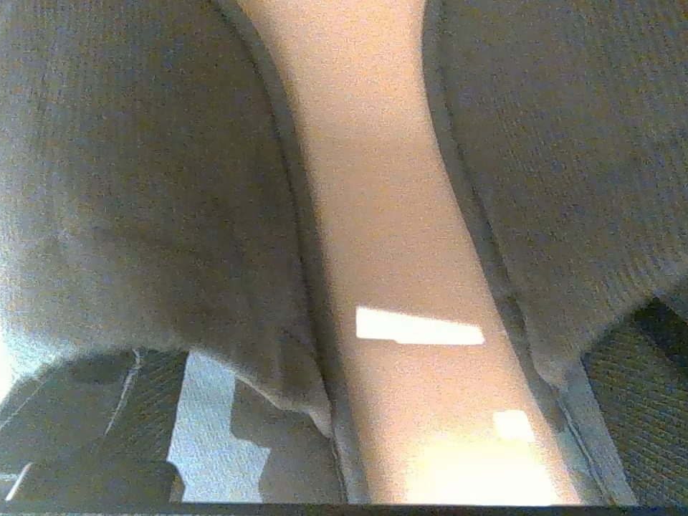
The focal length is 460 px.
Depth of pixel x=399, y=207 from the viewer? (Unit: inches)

Approx. 6 inches.

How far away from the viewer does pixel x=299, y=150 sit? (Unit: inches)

Approx. 6 inches.

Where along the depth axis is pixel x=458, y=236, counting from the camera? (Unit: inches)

Approx. 6 inches.

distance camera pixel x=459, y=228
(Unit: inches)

Approx. 6 inches.

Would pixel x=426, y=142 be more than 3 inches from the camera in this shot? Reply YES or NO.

YES.

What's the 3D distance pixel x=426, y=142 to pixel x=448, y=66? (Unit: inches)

Approx. 1 inch.

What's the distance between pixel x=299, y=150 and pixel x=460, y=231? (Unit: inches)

Approx. 2 inches.

